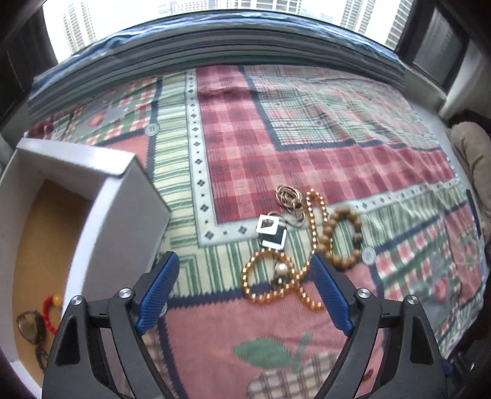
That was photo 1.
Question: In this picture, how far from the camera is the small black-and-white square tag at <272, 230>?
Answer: The camera is 19.7 centimetres from the small black-and-white square tag at <272, 230>.

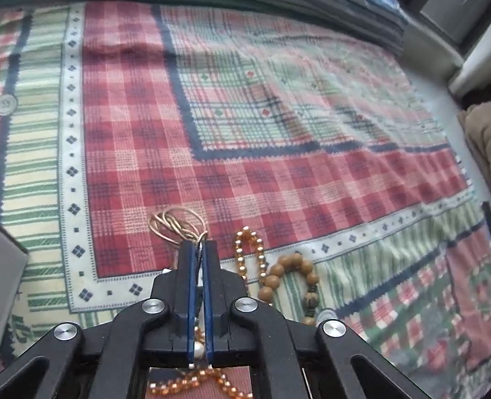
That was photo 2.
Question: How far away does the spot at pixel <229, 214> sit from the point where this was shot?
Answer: Roughly 23.1 centimetres.

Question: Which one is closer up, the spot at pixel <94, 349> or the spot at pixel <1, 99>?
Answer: The spot at pixel <94, 349> is nearer.

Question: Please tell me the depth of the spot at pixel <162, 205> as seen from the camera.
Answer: The spot at pixel <162, 205> sits about 21.1 centimetres away.

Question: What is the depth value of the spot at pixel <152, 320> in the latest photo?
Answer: I'd say 7.0 centimetres.

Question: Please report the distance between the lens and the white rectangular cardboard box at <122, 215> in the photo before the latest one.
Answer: It's roughly 11.3 centimetres from the lens.

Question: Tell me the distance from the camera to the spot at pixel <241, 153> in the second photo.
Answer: I'd estimate 26.3 centimetres.

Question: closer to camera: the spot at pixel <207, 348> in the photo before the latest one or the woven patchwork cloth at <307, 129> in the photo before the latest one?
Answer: The spot at pixel <207, 348> in the photo before the latest one, it seems.

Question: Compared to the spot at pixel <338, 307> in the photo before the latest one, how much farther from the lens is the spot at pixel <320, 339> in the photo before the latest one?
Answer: 8.3 centimetres more distance.

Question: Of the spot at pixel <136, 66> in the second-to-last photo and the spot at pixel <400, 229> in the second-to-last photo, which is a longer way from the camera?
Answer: The spot at pixel <136, 66> in the second-to-last photo is deeper.

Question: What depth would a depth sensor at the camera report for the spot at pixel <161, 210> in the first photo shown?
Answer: Maybe 17.3 centimetres.

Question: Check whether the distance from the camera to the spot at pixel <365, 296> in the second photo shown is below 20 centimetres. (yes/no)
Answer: no

